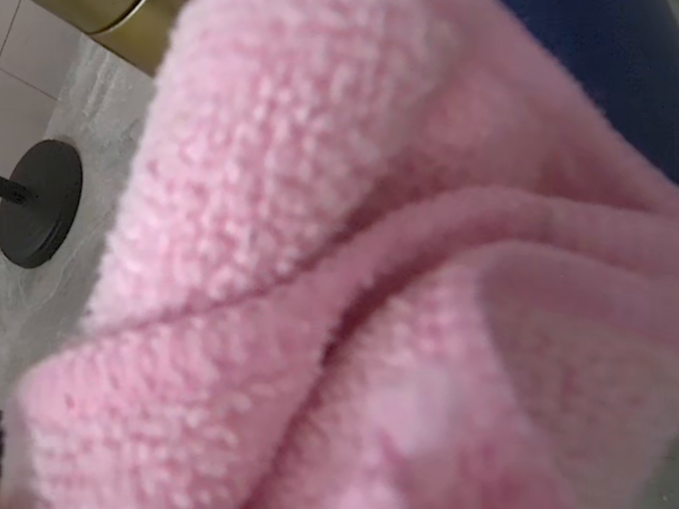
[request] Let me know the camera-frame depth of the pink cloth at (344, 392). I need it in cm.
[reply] 6 cm
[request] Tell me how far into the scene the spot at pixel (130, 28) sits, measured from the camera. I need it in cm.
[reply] 25 cm
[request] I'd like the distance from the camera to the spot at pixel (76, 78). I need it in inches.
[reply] 24 in
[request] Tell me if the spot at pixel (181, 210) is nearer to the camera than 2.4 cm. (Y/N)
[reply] N
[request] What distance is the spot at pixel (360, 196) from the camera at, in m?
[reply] 0.06 m
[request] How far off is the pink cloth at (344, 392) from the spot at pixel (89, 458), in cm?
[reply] 2 cm
